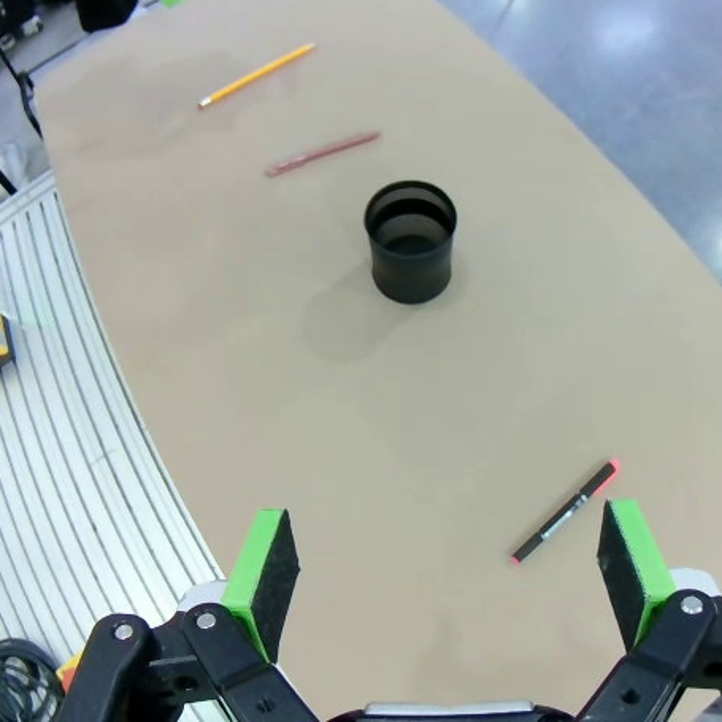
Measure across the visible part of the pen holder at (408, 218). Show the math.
True size ~ 12.1 cm
Opposite edges: (410, 181), (410, 303)
Apparent size = 303 - 181 = 122 px
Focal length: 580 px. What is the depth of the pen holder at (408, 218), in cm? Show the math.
Distance = focal length * true size / apparent size = 580 * 12.1 / 122 = 57.5 cm
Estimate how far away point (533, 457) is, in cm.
53.2
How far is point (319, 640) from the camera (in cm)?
46.9
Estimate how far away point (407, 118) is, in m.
0.67
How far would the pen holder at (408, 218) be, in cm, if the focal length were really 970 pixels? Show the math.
Distance = focal length * true size / apparent size = 970 * 12.1 / 122 = 96.2 cm
